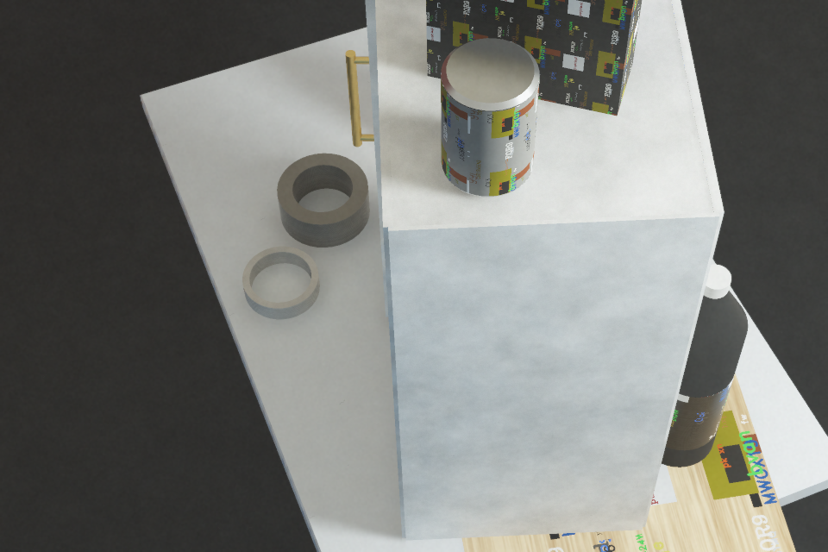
### Is the can at [488, 116] nearer to the point the photo was taken from than pixel [734, 285]?
Yes.

### Depth order question: does pixel [317, 285] come after pixel [694, 128] going away from the camera?
Yes.

### distance camera pixel [228, 337]
No need to be exact.
2.6 meters.

